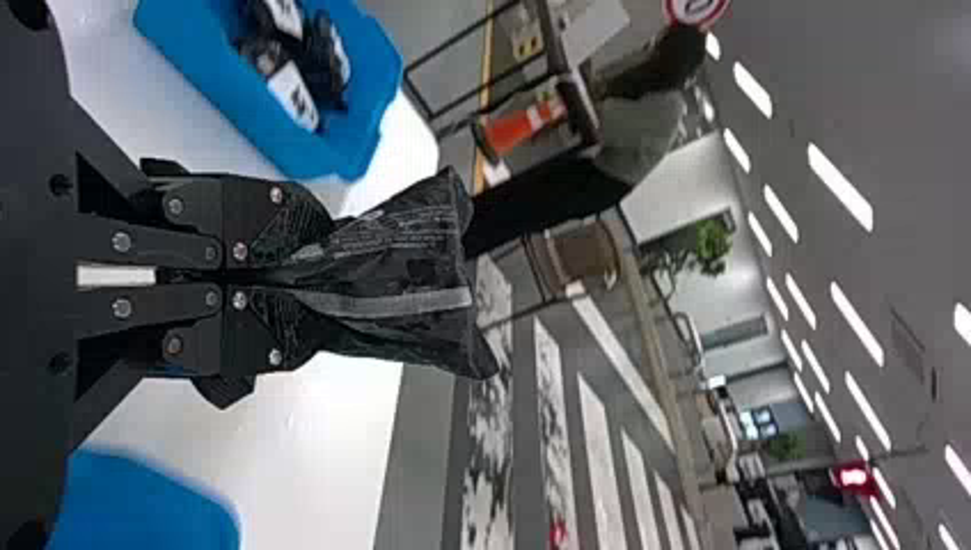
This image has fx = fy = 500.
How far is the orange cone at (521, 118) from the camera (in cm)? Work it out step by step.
True size ≈ 51.6 cm
Edges: (479, 148), (547, 101)
Size in pixels = √((547 − 479)² + (148 − 101)²) = 83 px
Depth = focal length × true size / size in pixels = 500 × 51.6 / 83 = 310.8 cm
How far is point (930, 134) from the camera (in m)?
2.993
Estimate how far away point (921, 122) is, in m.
3.026
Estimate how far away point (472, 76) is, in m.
3.921
